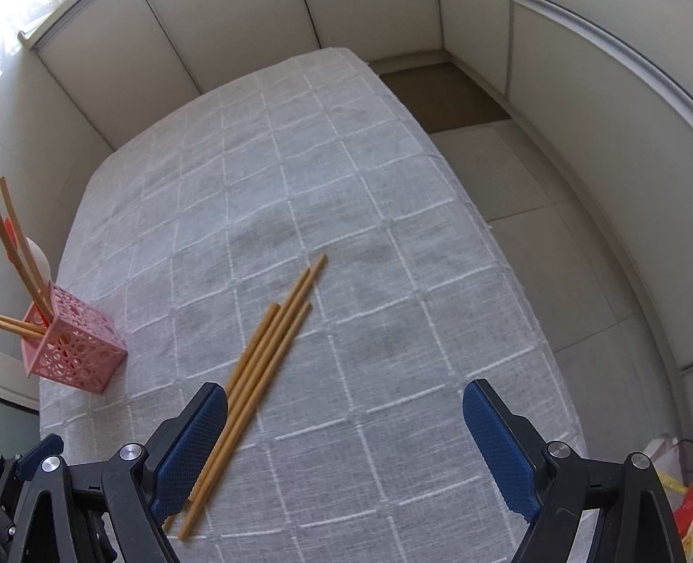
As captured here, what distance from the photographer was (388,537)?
0.564 ft

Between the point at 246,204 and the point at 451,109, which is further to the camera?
the point at 451,109

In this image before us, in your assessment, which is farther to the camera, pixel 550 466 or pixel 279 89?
pixel 279 89

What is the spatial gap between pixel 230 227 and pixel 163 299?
10.2 centimetres

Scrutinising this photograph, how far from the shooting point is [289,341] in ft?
0.809

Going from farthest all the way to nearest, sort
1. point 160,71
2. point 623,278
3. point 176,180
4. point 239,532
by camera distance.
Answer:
point 160,71 → point 623,278 → point 176,180 → point 239,532

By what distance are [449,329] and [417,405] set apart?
2.33 inches

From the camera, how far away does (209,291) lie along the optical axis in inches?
11.21

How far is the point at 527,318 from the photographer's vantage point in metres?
0.220

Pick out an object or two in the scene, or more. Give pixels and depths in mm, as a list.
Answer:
- tiled floor (519, 173): 660 mm
- loose chopsticks (269, 346): 245 mm
- basket (80, 351): 226 mm

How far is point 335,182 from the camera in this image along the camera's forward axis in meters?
0.309

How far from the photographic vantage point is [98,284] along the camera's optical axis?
0.335m

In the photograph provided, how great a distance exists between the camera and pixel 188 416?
2.72 inches

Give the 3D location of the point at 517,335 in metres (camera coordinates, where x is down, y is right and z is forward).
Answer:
(0.033, 0.125, 0.211)

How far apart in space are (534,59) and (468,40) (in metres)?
0.322

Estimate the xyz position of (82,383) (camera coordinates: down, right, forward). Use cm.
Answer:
(9.6, -27.2, 23.7)

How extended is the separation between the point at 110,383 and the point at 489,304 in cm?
37.1

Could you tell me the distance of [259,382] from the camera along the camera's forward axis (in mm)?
235
